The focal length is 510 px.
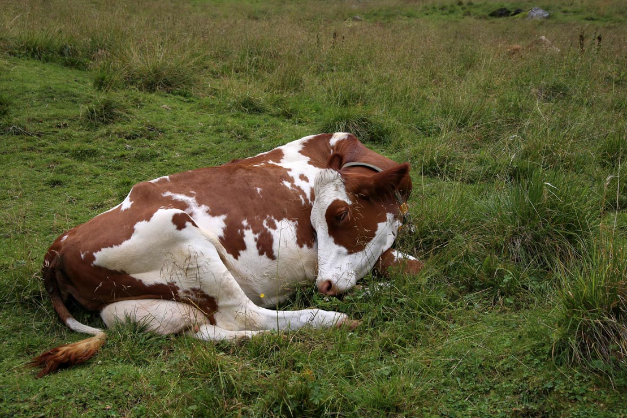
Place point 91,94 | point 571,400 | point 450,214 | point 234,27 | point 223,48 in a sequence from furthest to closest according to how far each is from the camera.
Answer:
point 234,27
point 223,48
point 91,94
point 450,214
point 571,400

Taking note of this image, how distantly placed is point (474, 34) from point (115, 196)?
10038 mm

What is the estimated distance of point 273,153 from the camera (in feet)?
14.8

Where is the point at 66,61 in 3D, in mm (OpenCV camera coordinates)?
(-3908, -2340, 8234)

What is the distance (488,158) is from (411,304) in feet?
8.79

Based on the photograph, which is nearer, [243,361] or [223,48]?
[243,361]

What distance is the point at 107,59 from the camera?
26.6ft

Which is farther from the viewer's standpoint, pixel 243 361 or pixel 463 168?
pixel 463 168

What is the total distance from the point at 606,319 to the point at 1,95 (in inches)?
275

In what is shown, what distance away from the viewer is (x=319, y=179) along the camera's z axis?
3958 mm

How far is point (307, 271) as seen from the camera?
3.77m

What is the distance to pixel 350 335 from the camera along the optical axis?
3.15 m

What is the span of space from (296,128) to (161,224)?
361 centimetres

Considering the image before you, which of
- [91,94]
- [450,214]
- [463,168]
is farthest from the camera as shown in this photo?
[91,94]

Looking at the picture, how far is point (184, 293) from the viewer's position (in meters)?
3.39

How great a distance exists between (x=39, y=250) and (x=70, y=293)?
2.64ft

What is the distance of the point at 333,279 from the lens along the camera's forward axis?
3.58 metres

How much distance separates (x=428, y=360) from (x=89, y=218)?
3.32 m

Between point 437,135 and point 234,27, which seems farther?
point 234,27

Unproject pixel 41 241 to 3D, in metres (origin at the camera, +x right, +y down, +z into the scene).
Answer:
(-2.22, 0.27, 4.22)

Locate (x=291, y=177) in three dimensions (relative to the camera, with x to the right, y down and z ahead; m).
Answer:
(-0.18, -0.25, 4.12)

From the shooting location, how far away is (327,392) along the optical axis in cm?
255

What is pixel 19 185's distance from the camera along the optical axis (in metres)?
5.11
